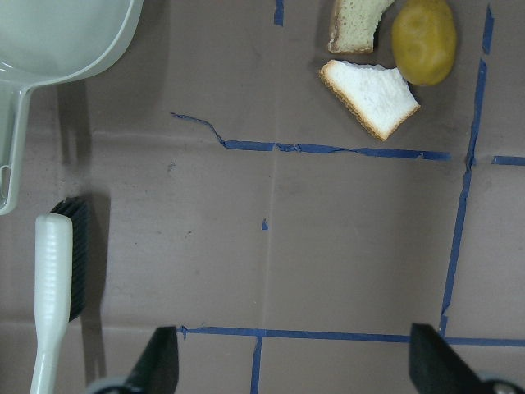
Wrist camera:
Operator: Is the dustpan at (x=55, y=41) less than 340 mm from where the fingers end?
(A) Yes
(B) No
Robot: B
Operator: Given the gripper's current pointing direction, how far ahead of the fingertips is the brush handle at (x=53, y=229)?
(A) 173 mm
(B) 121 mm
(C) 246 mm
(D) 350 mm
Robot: C
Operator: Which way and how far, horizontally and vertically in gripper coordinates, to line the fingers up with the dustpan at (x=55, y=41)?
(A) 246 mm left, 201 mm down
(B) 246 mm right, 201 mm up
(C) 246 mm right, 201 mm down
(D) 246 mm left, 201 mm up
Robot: D
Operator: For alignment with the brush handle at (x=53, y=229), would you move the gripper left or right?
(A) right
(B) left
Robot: B
